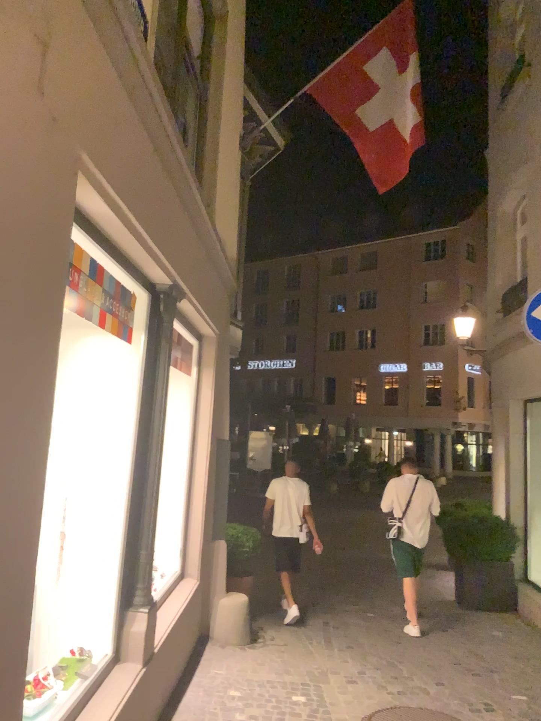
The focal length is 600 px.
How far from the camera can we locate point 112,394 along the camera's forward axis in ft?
11.9

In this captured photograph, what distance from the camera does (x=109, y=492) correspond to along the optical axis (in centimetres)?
357

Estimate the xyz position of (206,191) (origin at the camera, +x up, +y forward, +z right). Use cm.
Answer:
(117, 438, -46)

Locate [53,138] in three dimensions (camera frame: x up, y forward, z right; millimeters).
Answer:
(645, 1811, -648)

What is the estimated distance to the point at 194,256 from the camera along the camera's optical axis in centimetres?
420

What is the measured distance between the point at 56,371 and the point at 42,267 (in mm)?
2016

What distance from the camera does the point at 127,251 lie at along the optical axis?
298 cm

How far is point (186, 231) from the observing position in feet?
12.5

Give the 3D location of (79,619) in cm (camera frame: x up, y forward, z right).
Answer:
(-154, 348, -110)

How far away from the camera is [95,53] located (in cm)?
208

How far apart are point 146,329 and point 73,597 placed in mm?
1633

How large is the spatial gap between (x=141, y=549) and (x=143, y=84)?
2.59 m

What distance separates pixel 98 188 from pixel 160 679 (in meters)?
3.20

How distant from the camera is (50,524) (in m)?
3.53

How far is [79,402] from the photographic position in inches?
144

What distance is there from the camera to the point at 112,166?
2439mm
